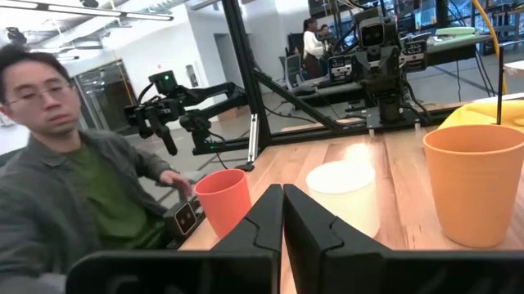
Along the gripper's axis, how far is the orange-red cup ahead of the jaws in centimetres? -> 21.7cm
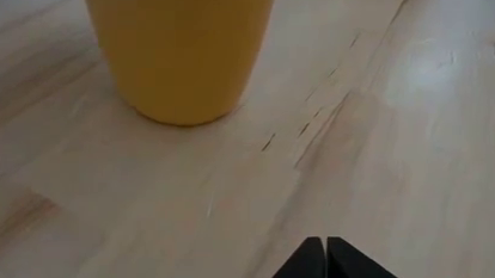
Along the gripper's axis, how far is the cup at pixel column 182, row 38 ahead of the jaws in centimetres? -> 4.9cm
